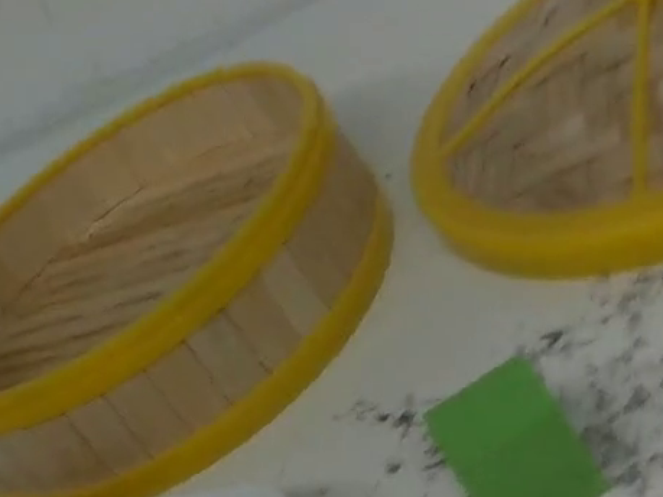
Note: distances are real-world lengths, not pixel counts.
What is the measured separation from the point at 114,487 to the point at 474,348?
0.442ft

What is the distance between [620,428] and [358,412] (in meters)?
0.10

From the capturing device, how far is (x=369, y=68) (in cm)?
62.4

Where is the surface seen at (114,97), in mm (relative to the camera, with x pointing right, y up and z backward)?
(-127, 89, -768)

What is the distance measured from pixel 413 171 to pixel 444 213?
35mm

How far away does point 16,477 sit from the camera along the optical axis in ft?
1.50

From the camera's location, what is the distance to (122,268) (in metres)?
0.55

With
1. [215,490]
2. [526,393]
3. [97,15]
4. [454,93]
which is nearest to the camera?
[526,393]

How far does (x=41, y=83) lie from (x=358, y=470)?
0.43 meters

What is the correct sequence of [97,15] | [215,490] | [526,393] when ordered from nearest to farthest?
1. [526,393]
2. [215,490]
3. [97,15]

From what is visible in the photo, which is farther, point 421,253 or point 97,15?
point 97,15

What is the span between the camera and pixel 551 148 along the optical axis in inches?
17.57

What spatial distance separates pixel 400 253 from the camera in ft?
1.60

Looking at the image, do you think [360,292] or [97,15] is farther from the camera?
[97,15]

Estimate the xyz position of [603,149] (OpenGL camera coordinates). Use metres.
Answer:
(0.086, 0.031, -0.432)

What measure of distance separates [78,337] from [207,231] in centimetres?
6.7

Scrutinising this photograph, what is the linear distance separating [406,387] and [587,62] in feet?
0.43

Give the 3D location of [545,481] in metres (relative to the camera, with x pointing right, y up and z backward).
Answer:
(0.056, -0.061, -0.345)

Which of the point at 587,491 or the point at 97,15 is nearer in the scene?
the point at 587,491

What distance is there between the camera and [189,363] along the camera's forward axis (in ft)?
1.43

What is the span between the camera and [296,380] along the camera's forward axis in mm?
453

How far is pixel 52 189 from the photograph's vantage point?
0.58 meters

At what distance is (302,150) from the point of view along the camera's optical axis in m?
0.46
